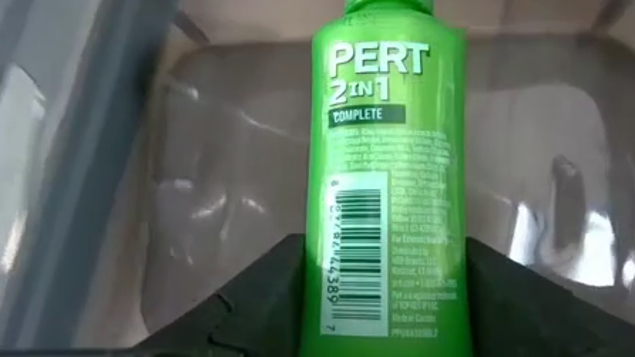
Operator: I'd like the distance from the camera to the green tube at pixel x=385, y=334. Use m.
Robot: 0.082 m
